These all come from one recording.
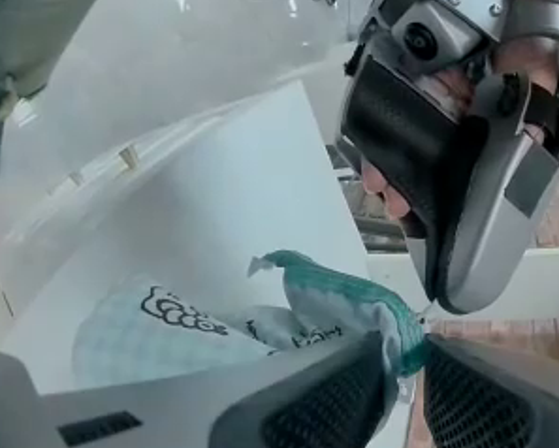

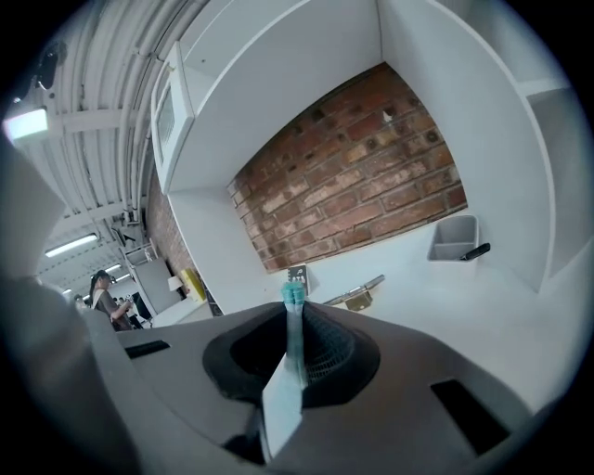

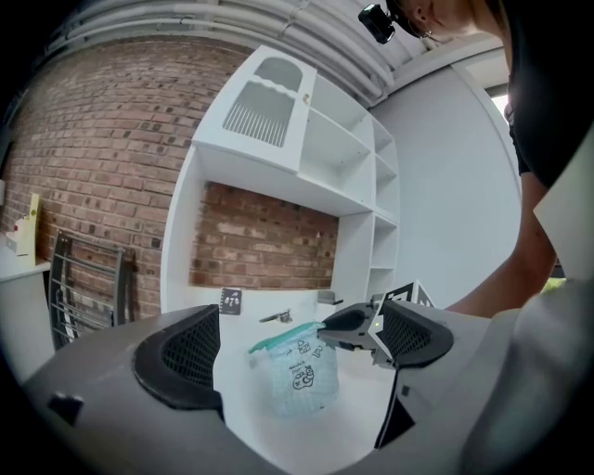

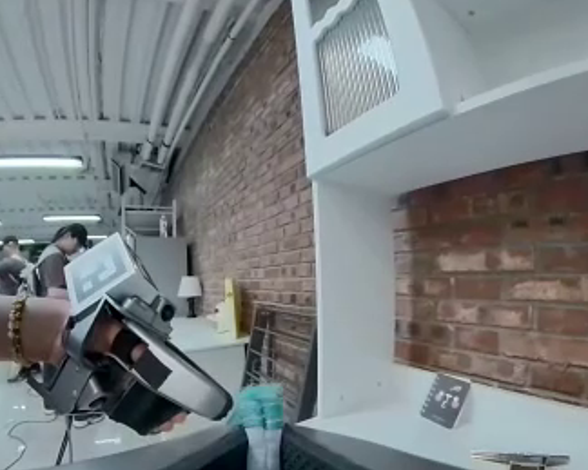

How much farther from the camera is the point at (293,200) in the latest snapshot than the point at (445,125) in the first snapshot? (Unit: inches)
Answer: 43.6 inches
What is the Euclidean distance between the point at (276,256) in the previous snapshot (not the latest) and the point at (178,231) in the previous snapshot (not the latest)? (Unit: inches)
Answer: 18.1 inches
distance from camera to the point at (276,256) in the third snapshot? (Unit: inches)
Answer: 27.6 inches
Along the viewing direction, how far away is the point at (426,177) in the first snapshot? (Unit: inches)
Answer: 3.6 inches
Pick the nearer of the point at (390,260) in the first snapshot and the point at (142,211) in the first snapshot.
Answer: the point at (142,211) in the first snapshot
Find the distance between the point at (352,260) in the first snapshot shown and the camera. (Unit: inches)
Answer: 22.0 inches
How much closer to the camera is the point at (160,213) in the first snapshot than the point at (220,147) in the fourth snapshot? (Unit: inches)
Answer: 68.9 inches
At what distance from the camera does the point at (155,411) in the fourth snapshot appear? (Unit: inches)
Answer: 7.2 inches
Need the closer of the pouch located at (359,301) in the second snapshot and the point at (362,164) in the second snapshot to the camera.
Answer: the pouch located at (359,301) in the second snapshot
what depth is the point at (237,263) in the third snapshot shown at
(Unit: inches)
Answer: 23.9 inches
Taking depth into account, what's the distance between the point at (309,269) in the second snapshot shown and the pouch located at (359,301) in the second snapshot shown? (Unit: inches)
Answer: 8.0 inches
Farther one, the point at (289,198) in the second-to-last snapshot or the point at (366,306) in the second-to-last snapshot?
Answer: the point at (289,198) in the second-to-last snapshot
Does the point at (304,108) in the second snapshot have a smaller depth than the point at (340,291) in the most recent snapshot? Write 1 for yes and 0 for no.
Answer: 1
